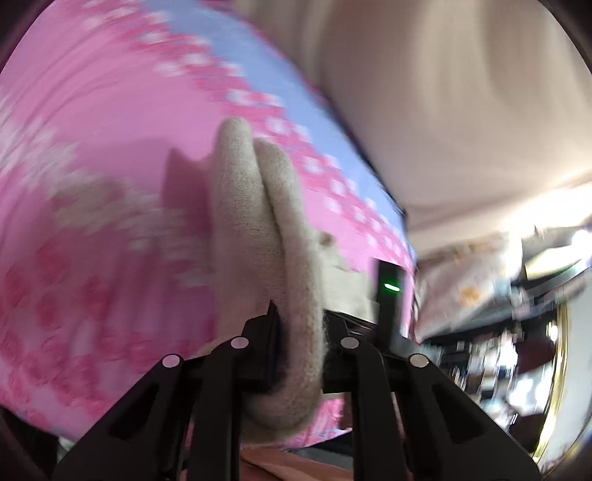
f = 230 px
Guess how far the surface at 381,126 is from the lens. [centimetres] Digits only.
53.7
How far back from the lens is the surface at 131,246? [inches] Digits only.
6.8
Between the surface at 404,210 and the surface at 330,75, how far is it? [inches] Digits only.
21.4
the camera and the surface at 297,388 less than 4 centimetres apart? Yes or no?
no
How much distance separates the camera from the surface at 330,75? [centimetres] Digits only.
48.4
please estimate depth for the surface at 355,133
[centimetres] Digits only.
60.6
